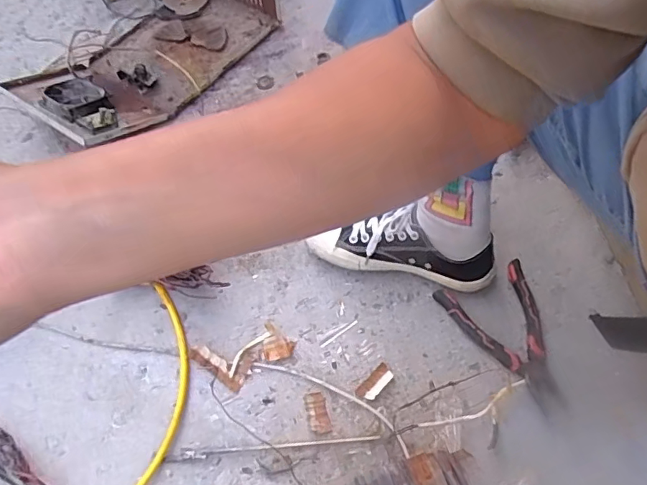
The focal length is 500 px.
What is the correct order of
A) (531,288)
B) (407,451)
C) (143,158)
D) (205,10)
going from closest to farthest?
(143,158)
(407,451)
(531,288)
(205,10)

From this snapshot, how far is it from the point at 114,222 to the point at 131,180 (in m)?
0.019

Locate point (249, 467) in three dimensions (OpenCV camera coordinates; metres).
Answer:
(-0.082, 0.253, 0.564)

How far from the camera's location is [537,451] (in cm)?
54.1

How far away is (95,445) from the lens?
58.3cm

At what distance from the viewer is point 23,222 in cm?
18.9

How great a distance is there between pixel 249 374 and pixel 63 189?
454mm

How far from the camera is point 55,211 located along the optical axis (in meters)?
0.193

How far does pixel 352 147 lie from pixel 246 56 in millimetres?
742

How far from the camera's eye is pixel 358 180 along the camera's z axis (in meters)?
0.247

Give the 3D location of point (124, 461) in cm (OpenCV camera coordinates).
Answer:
(-22.3, 24.7, 57.1)

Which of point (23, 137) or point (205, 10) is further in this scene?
point (205, 10)

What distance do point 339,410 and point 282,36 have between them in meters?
0.684

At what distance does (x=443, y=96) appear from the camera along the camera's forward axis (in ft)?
0.829

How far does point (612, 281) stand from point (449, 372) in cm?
24.2

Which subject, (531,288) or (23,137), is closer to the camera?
(531,288)

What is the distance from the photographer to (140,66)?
32.80 inches

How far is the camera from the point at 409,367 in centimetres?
60.7

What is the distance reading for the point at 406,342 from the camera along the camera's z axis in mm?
625

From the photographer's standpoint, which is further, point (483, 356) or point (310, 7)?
point (310, 7)

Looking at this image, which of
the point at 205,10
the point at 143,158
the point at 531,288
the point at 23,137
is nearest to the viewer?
the point at 143,158

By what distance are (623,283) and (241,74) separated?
0.685 metres

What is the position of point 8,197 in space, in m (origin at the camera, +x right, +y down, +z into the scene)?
(-0.118, -0.017, 0.193)
